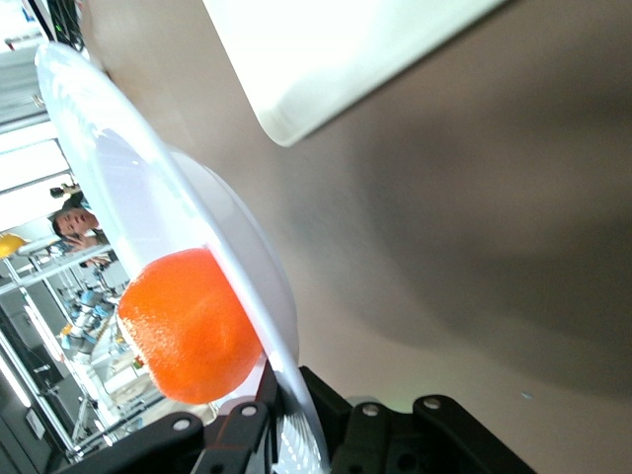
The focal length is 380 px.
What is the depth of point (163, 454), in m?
0.099
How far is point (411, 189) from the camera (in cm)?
24.0
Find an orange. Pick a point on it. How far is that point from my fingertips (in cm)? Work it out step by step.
Where the fingertips would meet: pixel (293, 377), depth ≈ 16.4 cm
Orange: pixel (185, 320), depth ≈ 15.1 cm
Forward = object depth - fingertip depth = 15.1 - 16.4 = -1.3 cm
Right of the fingertips ≈ -4.2 cm
Down from the fingertips ≈ -2.7 cm
Total distance = sqrt(forward^2 + right^2 + down^2) = sqrt((-1.3)^2 + (-4.2)^2 + (-2.7)^2) = 5.2 cm
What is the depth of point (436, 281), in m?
0.256
